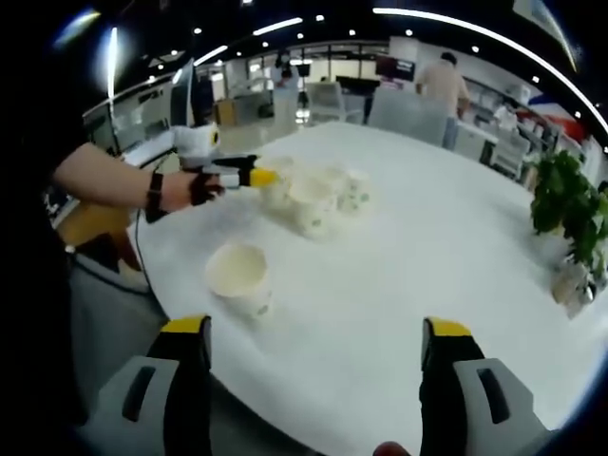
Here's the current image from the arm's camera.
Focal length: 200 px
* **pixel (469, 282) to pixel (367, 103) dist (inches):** 174
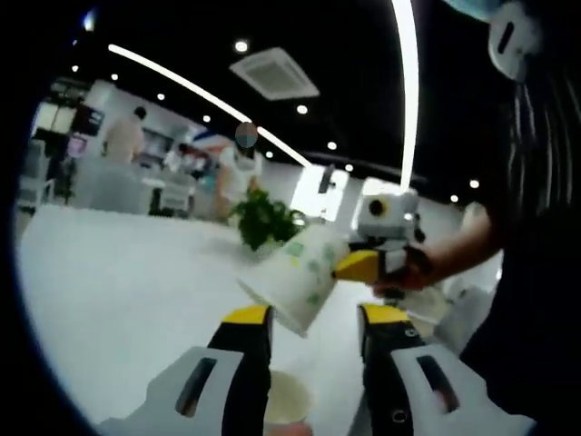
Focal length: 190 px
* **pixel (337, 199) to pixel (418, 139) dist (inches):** 128
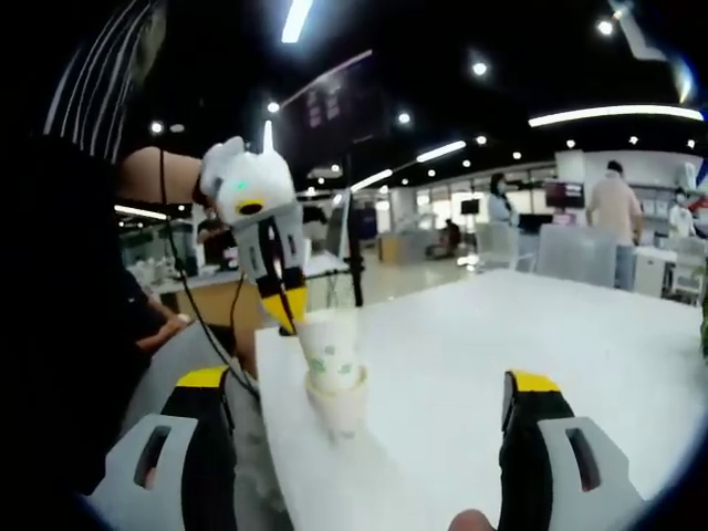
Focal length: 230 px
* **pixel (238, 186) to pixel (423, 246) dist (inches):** 225
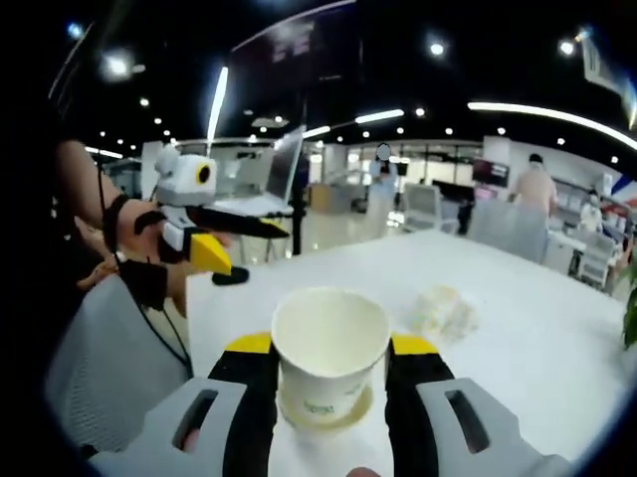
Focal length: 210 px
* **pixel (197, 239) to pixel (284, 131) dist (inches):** 257
